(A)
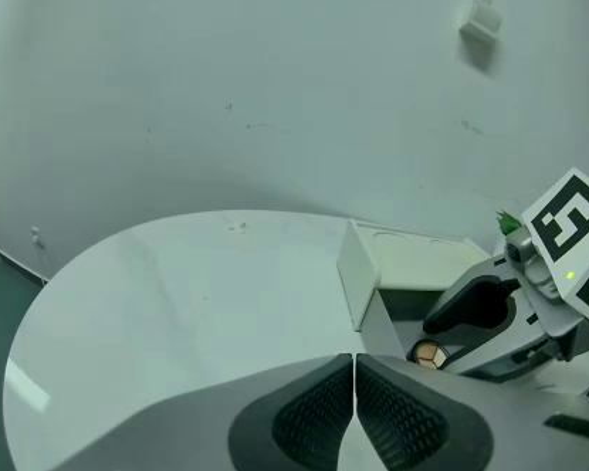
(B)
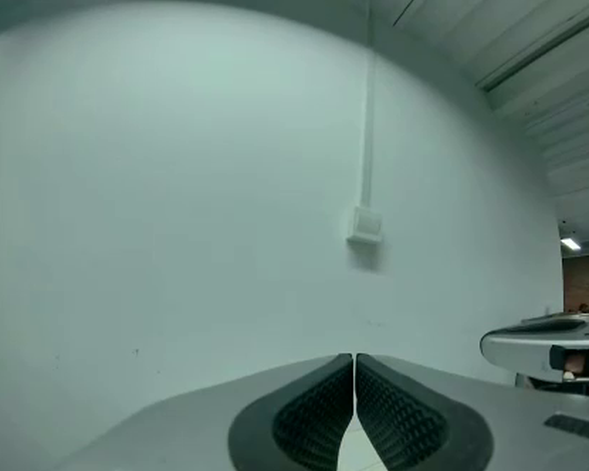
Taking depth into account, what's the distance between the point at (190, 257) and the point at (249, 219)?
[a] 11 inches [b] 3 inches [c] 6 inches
c
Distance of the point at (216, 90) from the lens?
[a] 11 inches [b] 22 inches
b
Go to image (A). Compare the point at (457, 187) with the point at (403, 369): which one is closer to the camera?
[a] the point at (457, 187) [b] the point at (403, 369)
b
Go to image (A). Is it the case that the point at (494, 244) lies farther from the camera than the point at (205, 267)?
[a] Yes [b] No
a
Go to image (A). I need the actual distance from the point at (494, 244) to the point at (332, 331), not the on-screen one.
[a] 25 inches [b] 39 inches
a
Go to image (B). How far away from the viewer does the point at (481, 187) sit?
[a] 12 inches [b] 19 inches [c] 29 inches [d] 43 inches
c
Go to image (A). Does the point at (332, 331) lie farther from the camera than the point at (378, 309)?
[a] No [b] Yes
b
